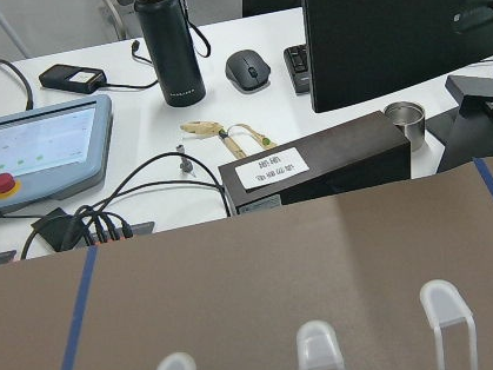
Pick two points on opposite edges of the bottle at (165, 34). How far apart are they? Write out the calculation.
Actual size: about 6.9 cm
Opposite edges: (146, 41), (188, 27)
Apparent size = sqrt((188 - 146)^2 + (41 - 27)^2) = 44 px
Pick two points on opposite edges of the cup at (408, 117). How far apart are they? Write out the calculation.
Actual size: about 6.1 cm
Opposite edges: (397, 102), (424, 138)
Apparent size = sqrt((424 - 397)^2 + (138 - 102)^2) = 45 px
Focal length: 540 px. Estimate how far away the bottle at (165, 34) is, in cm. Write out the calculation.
Distance = focal length * actual size / apparent size = 540 * 6.9 / 44 = 84.7 cm
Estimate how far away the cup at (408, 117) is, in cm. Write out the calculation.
Distance = focal length * actual size / apparent size = 540 * 6.1 / 45 = 73.2 cm
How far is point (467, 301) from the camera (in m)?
0.442
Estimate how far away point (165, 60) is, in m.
0.864
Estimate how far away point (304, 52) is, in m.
0.974
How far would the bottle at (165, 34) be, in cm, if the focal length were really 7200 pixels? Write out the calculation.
Distance = focal length * actual size / apparent size = 7200 * 6.9 / 44 = 1129.1 cm
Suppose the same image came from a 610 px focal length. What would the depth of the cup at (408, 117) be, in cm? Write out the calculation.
Distance = focal length * actual size / apparent size = 610 * 6.1 / 45 = 82.7 cm
